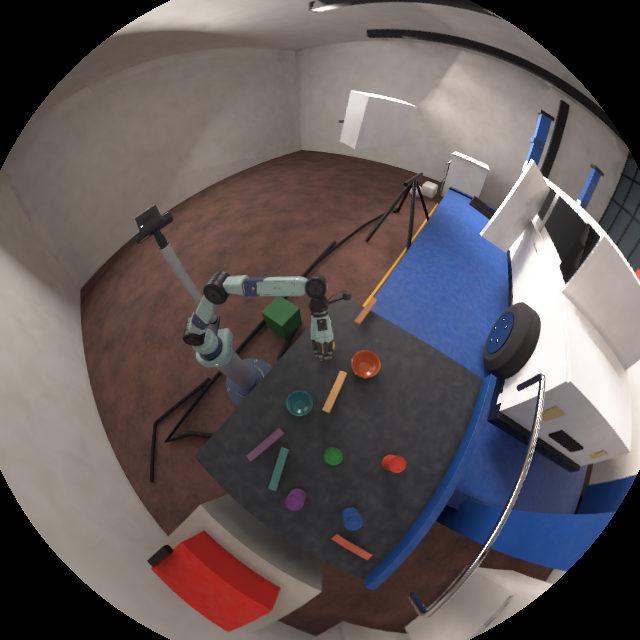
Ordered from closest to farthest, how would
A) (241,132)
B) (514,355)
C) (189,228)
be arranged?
1. (514,355)
2. (189,228)
3. (241,132)

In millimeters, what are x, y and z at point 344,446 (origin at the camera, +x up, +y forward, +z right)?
(-479, 705, 93)

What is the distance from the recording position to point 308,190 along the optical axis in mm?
3955

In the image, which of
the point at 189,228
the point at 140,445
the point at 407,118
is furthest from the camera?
the point at 189,228

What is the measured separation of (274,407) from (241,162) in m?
7.26

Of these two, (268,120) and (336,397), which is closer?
(336,397)

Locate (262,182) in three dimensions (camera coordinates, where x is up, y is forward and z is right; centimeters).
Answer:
(346.0, 444.9, -144.7)

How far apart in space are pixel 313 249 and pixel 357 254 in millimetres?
596

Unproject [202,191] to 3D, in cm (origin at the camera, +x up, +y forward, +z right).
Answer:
(365.3, 463.4, -334.0)

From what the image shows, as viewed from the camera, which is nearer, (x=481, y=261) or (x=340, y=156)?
(x=481, y=261)

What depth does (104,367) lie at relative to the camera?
181.7 cm

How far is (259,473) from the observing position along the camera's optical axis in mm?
644

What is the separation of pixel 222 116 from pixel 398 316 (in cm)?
687.3

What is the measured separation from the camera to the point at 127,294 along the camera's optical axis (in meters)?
2.54

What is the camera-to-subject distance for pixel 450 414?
736 millimetres

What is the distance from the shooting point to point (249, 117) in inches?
163.52

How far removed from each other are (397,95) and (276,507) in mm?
7892

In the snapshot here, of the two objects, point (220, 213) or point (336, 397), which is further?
point (220, 213)

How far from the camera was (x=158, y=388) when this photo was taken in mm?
1732

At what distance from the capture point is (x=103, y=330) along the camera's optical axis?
215.3 centimetres

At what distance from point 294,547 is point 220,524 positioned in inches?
18.87

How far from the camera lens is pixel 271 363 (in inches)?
75.01

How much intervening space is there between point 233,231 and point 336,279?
6.768 feet
